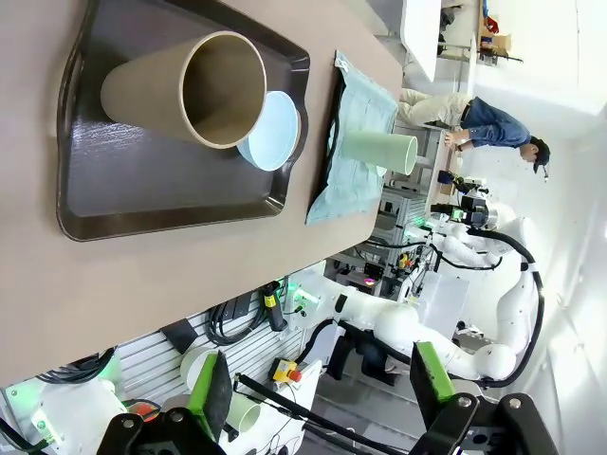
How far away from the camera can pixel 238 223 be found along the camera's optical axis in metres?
0.55

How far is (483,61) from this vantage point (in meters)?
3.29

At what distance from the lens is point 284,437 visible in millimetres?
1241

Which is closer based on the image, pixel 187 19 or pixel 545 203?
pixel 187 19

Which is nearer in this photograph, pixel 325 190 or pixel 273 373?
pixel 325 190

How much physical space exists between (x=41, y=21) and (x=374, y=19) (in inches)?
116.70

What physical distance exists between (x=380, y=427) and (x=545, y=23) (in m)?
5.47

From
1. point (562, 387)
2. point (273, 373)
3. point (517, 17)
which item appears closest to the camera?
point (273, 373)

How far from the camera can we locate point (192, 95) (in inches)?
12.07

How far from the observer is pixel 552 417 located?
2.58 m

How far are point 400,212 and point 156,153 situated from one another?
2213 mm

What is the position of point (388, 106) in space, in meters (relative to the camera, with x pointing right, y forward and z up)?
(0.246, 0.919, 0.364)

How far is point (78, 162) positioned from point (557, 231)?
4694mm

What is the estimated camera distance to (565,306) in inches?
124.99

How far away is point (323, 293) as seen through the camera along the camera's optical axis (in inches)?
41.92

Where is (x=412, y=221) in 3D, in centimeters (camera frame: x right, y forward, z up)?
(84.8, 256.5, 9.5)

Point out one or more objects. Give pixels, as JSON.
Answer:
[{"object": "tan cup", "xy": [185, 90]}]

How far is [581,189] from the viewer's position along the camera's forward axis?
3144 mm
